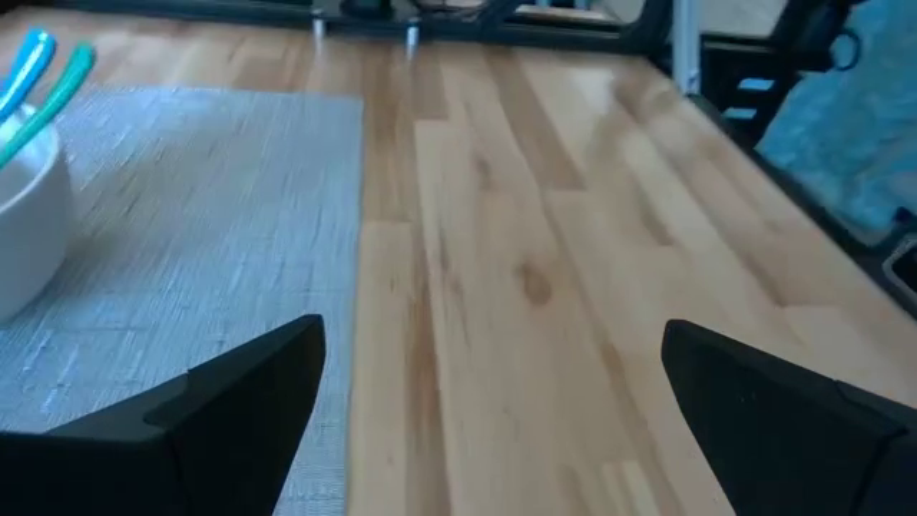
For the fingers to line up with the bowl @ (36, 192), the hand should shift 18.6 cm to the left.
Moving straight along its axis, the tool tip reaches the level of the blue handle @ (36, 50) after 15.0 cm.
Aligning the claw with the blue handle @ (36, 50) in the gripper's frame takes 21.9 cm to the left and 7.6 cm up.
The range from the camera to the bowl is 18.9 cm.
